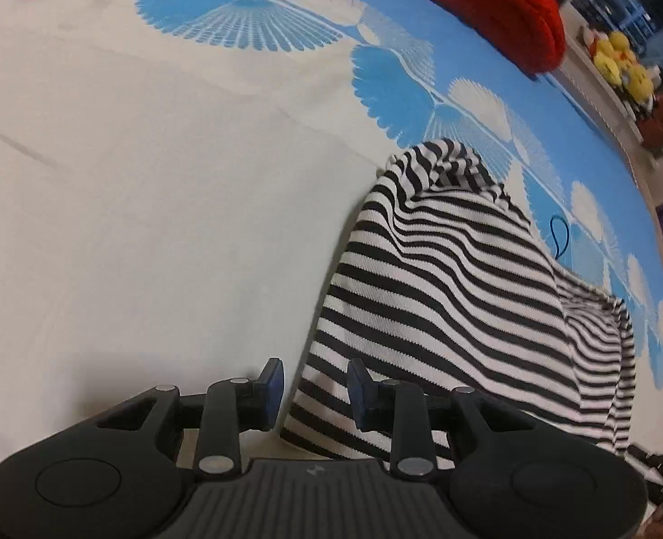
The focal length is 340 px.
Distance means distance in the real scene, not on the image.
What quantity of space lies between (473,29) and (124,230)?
2.697 feet

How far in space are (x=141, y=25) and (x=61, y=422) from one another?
36.3 cm

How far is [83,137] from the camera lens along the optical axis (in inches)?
7.49

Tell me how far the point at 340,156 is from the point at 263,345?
0.168 meters

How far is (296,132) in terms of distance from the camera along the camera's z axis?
0.265 meters

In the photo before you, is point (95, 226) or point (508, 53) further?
point (508, 53)

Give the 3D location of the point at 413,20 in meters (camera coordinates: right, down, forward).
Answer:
(0.148, -0.439, 0.462)

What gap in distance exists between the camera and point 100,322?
0.166 meters

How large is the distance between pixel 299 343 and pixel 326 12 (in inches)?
16.65

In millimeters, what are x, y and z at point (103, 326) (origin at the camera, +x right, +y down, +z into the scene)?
(-137, 32, 167)

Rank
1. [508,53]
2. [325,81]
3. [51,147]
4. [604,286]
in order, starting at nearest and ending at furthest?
1. [51,147]
2. [325,81]
3. [604,286]
4. [508,53]

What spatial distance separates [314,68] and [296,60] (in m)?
0.021

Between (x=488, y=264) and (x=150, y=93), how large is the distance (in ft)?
1.009

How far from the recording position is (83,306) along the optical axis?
0.540 feet

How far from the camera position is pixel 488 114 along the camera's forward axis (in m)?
0.441

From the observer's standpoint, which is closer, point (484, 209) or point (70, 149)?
point (70, 149)

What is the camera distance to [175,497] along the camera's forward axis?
0.045 metres

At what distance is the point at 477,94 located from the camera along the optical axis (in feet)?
1.479

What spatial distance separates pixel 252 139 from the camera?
9.69 inches

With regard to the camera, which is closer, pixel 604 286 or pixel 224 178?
pixel 224 178

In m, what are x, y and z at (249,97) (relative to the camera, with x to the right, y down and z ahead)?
(-0.069, -0.149, 0.258)

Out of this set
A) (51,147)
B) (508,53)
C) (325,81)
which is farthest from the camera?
(508,53)

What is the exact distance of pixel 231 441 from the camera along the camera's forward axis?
6.6 centimetres
